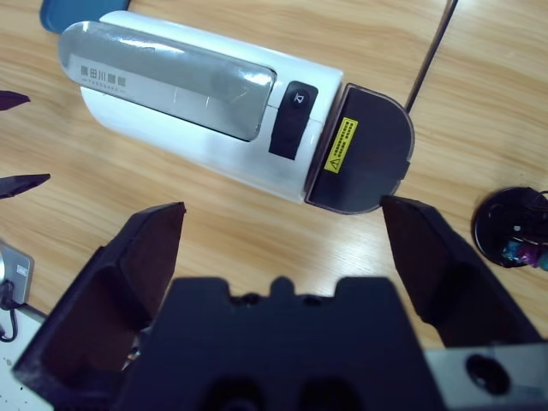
far object the yellow warning sticker vs the black button	the yellow warning sticker
the black button - width	2.0 centimetres
the black button long side	4.7 centimetres
real distance the black button seen at (293, 117) to the coffee machine seen at (231, 119)	4.3 centimetres
distance from camera to the coffee machine	17.4 centimetres
